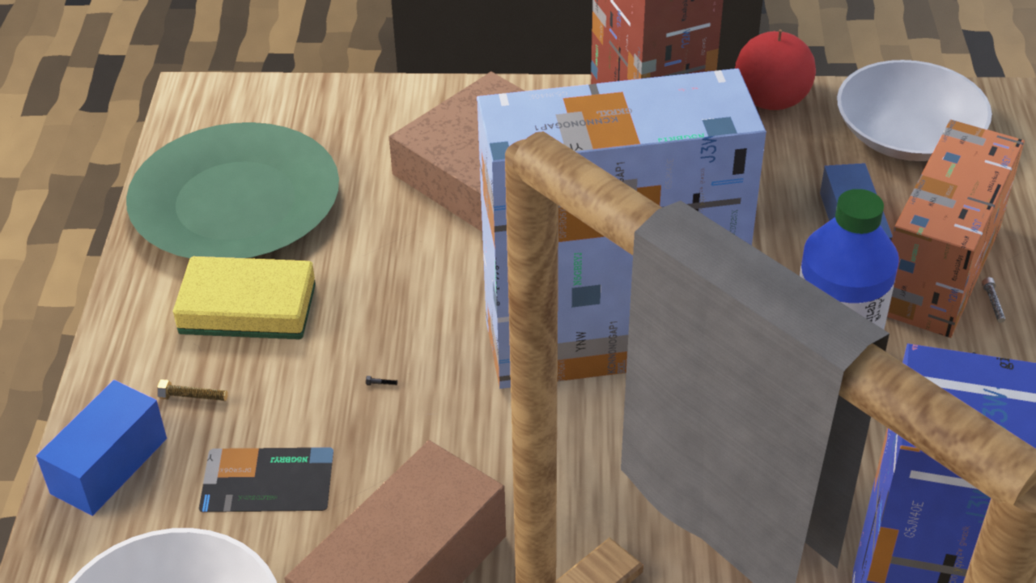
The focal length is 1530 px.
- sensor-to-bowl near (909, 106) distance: 1.313m
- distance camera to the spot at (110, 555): 0.935m
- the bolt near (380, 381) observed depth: 1.095m
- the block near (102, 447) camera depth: 1.009m
